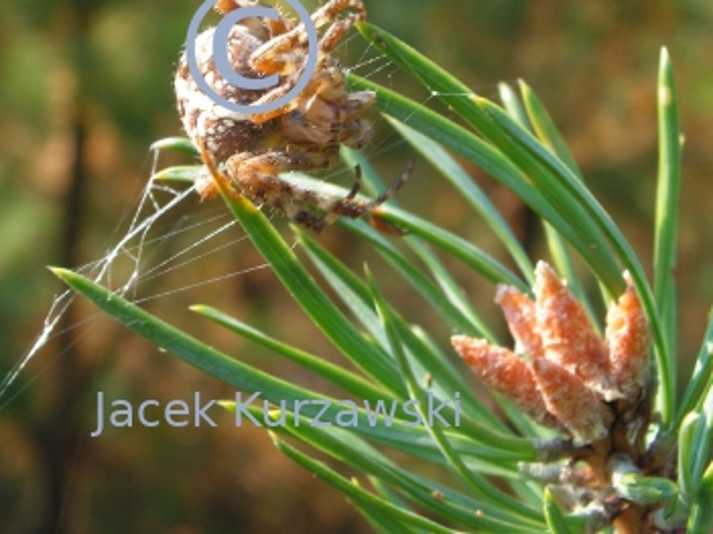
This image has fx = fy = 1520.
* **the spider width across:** 0.013 meters
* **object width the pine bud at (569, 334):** 0.004 meters
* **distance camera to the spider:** 0.101 meters
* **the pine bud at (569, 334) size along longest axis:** 0.011 meters
